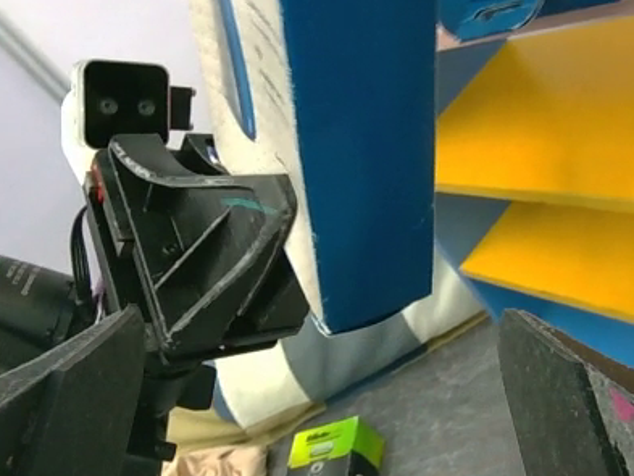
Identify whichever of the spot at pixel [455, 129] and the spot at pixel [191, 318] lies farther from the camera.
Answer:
The spot at pixel [455, 129]
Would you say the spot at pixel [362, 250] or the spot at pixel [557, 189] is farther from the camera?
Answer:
The spot at pixel [557, 189]
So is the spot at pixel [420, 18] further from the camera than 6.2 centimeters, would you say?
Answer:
Yes
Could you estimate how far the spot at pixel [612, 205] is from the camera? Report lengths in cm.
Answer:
37.5 centimeters
